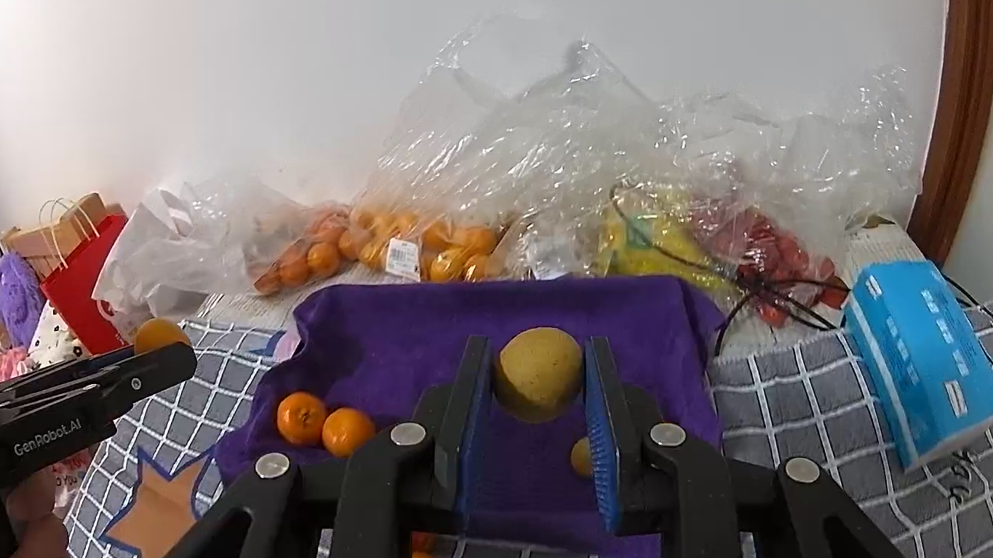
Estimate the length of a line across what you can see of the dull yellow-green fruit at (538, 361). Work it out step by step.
True span ≈ 2.6 cm
Edge pixels: (538, 327), (538, 423)
Span in pixels = 423 - 327 = 96 px
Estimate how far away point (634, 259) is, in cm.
38.9
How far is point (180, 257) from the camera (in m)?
0.357
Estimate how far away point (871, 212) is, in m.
0.423
